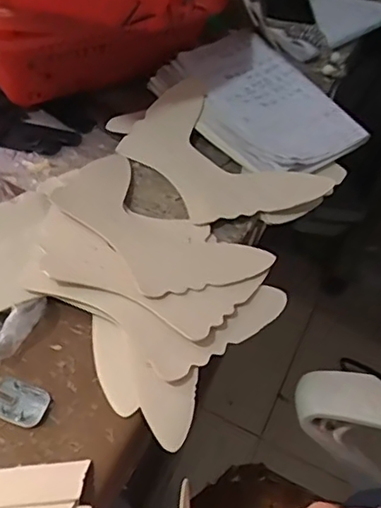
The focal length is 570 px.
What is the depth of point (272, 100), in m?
0.643
